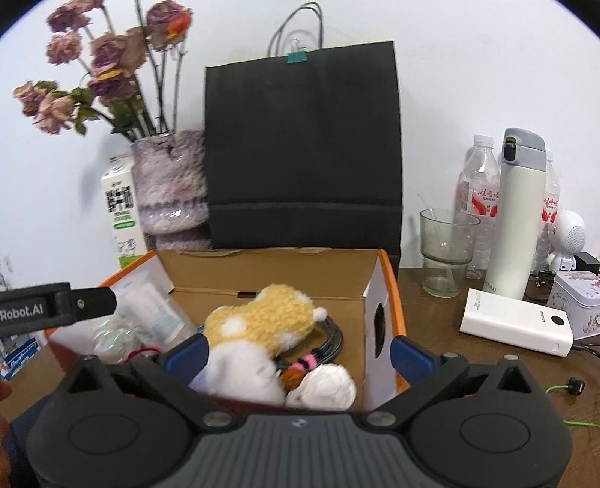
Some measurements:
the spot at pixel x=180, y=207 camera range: 36.4 centimetres
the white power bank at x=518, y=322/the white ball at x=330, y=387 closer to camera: The white ball
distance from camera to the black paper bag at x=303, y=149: 30.9 centimetres
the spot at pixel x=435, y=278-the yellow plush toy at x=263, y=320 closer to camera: The yellow plush toy at x=263, y=320
